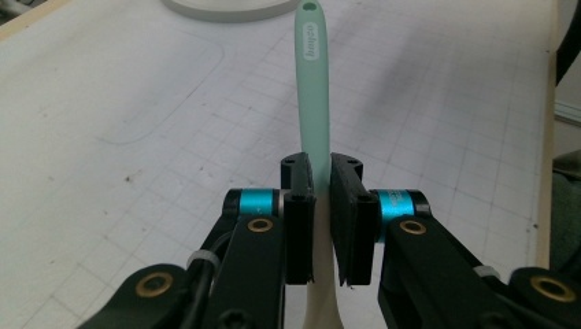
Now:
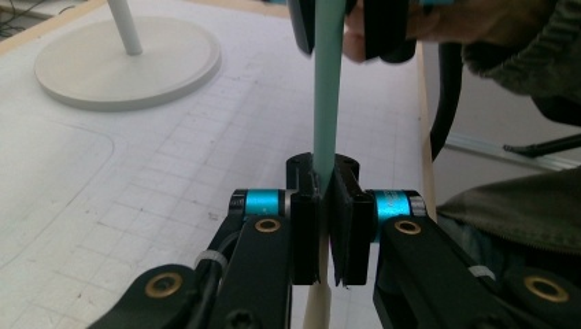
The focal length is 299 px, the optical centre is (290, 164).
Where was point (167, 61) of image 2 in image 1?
out of view
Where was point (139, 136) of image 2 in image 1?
[245, 45]
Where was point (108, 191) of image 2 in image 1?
[221, 89]
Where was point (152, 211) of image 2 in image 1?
[260, 111]
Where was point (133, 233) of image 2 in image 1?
[243, 127]
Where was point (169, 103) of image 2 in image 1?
[273, 18]
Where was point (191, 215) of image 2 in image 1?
[295, 118]
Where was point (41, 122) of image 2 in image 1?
[162, 28]
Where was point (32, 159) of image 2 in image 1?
[156, 58]
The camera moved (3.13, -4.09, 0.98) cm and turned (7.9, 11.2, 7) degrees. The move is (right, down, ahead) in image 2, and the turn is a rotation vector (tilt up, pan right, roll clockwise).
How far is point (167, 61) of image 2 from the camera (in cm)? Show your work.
Same point in image 1: out of view, so can't triangulate
Estimated depth ≈ 35.4 cm
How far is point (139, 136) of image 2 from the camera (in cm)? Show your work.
Same point in image 1: (245, 45)
Lens distortion: small
With the camera's turn undone = (245, 45) rotated by (-7.9, -11.2, -7) degrees = (174, 95)
Shift in y = 95 − 136 = -41 px
Pixels from centre = 95 − 164 = -69 px
Depth = (focal length × move down − pixels from centre × move ahead) ÷ shift = (299 × (-4.09) − (-69) × 0.98) ÷ (-41) = (-1222.91 − (-67.62)) ÷ (-41) = -1155.29 ÷ (-41) = 28.2 cm
